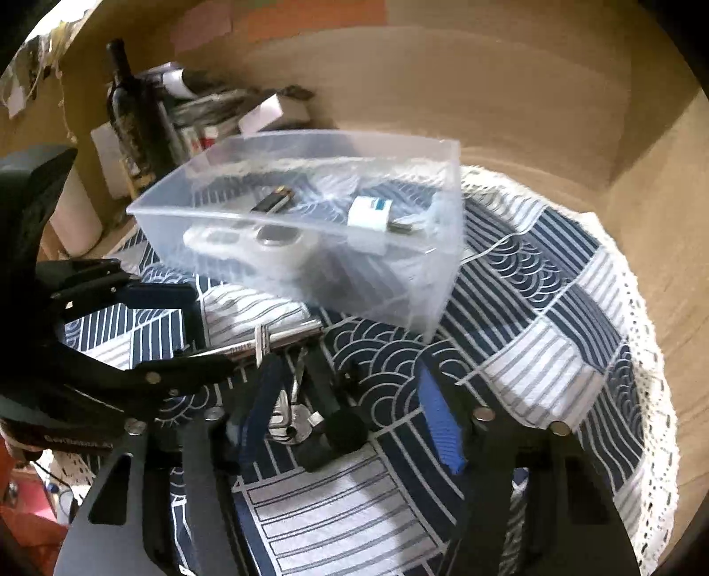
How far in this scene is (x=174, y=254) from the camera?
0.201 metres

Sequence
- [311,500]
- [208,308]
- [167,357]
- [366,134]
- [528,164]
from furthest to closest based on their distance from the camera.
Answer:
[528,164]
[366,134]
[208,308]
[167,357]
[311,500]

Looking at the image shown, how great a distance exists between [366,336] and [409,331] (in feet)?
0.091

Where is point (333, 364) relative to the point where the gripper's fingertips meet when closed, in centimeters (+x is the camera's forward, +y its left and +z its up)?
(2.8, 1.0, -0.5)

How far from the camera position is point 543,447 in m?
0.057

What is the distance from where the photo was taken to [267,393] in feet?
0.305

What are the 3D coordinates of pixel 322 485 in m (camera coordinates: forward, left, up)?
(0.111, 0.012, -0.095)

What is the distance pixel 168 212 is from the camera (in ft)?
0.507

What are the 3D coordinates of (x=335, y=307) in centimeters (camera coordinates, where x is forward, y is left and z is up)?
(17.8, 0.8, -0.9)

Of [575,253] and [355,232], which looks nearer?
[355,232]

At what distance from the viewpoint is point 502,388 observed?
0.448 ft

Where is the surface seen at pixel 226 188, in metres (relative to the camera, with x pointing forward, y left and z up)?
(0.290, 0.145, 0.126)

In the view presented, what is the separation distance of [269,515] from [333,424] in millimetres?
62

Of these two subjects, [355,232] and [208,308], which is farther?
[208,308]

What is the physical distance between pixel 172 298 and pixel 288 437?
0.396 ft

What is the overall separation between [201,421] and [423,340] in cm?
13.5

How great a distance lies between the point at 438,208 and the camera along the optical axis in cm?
24.6

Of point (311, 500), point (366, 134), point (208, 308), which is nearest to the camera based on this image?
point (311, 500)

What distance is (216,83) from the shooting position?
29.6 cm

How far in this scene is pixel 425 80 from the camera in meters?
0.245

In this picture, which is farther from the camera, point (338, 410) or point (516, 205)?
point (516, 205)

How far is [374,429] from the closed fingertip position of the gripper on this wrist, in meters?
0.037

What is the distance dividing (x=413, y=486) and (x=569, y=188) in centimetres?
38.0

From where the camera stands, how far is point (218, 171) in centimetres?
26.6

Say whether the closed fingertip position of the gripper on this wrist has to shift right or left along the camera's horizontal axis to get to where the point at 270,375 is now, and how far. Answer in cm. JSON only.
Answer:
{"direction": "left", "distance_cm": 3.1}

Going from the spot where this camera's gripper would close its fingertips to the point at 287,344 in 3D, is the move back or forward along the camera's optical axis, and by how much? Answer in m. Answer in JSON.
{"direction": "forward", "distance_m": 0.030}

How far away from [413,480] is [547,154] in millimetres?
369
